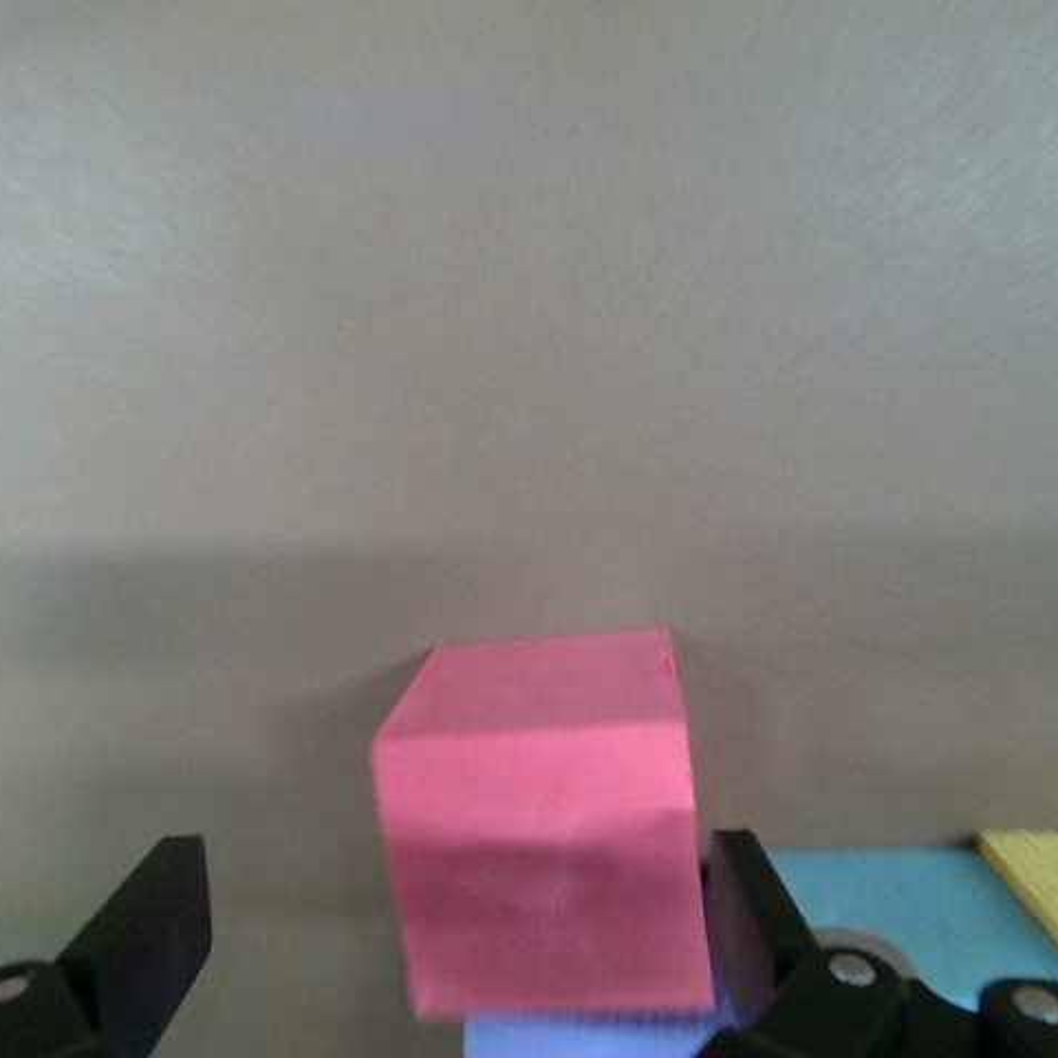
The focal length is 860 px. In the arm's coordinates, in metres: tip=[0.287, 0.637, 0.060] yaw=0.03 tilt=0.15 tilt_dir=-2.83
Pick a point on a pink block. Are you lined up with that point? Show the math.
Pink block: pixel (536, 787)
Going straight down, the gripper lands at: (462, 842)
Gap right in the picture ≈ 0.014 m
Gap up in the picture ≈ 0.014 m
Picture right, in the arm's axes = (cos(yaw), sin(yaw)) = (cos(0.03), sin(0.03)) = (1.000, 0.030)
Picture up, in the arm's axes = (-sin(yaw), cos(yaw)) = (-0.030, 1.000)
Move = gap right × picture right + gap up × picture up = 0.014 × (1.000, 0.030) + 0.014 × (-0.030, 1.000) = (0.014, 0.014) m
Goal = tip + move = (0.287, 0.637) + (0.014, 0.014) = (0.301, 0.651) m
Length of the move = √(0.014² + 0.014²) = 0.01980 m
Lined up (within 0.02 m)? 0.01980 < 0.02, so yes
